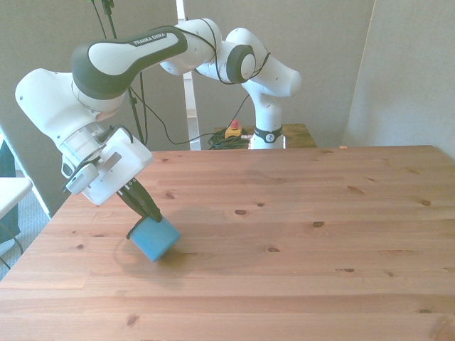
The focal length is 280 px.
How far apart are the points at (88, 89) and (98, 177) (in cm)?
16.9
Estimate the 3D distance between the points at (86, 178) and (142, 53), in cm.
26.8
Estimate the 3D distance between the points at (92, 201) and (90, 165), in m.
0.112
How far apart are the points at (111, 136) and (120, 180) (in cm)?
8.4
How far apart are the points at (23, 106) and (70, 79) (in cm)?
9.7
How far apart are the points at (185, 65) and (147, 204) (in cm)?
35.5
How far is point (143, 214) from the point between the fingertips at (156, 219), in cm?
2.8
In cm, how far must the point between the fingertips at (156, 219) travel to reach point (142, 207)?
4.0
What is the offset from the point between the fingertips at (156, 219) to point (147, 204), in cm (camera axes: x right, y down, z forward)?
-1.3, -3.3, -2.0
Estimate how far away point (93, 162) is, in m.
0.503
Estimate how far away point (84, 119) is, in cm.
49.7
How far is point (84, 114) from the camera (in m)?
0.508
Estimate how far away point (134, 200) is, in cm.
54.3
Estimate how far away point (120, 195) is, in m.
0.550
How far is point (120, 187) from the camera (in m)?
0.554
